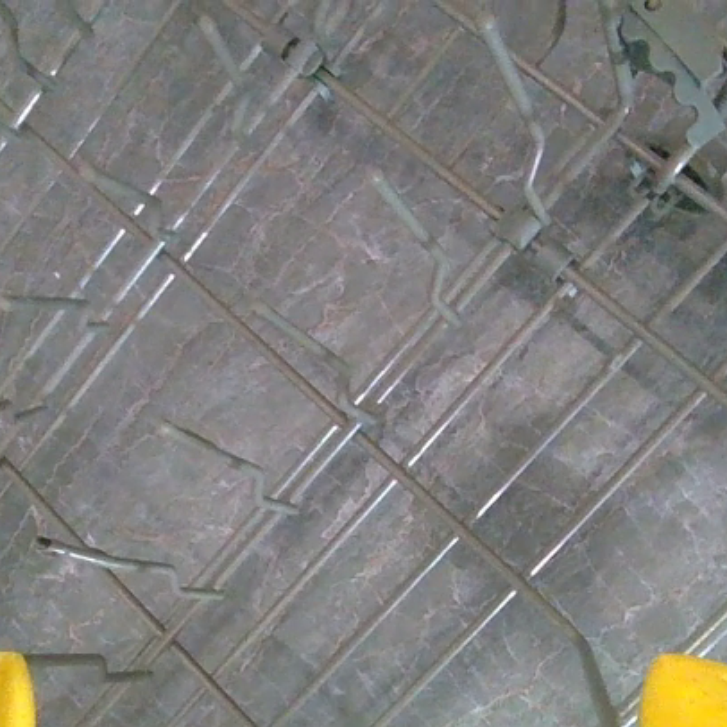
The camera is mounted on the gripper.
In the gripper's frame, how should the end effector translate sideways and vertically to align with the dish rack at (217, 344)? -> 5.1 cm left, 2.9 cm down.
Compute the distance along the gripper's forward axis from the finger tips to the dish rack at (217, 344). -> 21.7 cm.
